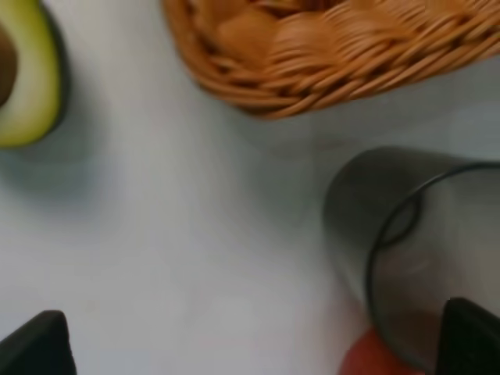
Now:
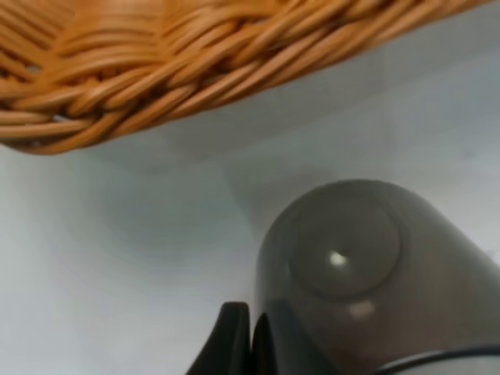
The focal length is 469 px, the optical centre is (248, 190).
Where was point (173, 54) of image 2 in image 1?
[348, 61]
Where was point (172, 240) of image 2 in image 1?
[294, 211]
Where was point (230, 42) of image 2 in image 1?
[389, 53]
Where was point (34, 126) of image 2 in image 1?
[267, 99]
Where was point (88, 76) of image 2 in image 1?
[296, 72]
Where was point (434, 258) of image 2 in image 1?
out of view
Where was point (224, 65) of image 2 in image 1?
[383, 67]
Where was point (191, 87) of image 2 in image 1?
[361, 80]
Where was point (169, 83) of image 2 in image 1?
[349, 77]
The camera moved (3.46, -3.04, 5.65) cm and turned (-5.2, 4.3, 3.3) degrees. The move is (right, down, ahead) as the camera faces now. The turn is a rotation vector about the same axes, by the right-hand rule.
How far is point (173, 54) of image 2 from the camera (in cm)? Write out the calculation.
Same point in image 1: (348, 61)
Lens distortion: small
Without the rotation = (348, 61) rotated by (5.2, -4.3, -3.3) degrees = (305, 11)
Disparity in x = 305 - 173 = 132 px
Pixels from centre = 305 - 248 = 57 px
Depth = (focal length * move right - pixels from centre * move ahead) / disparity = (469 * 3.46 - 57 * 5.65) / 132 = (1622.74 - 322.05) / 132 = 1300.69 / 132 = 9.9 cm
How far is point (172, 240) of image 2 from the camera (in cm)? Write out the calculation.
Same point in image 1: (294, 211)
Lens distortion: small
Without the rotation = (294, 211) rotated by (5.2, -4.3, -3.3) degrees = (259, 167)
Disparity in x = 259 - 172 = 87 px
Pixels from centre = 259 - 248 = 11 px
Depth = (focal length * move right - pixels from centre * move ahead) / disparity = (469 * 3.46 - 11 * 5.65) / 87 = (1622.74 - 62.15) / 87 = 1560.59 / 87 = 17.9 cm
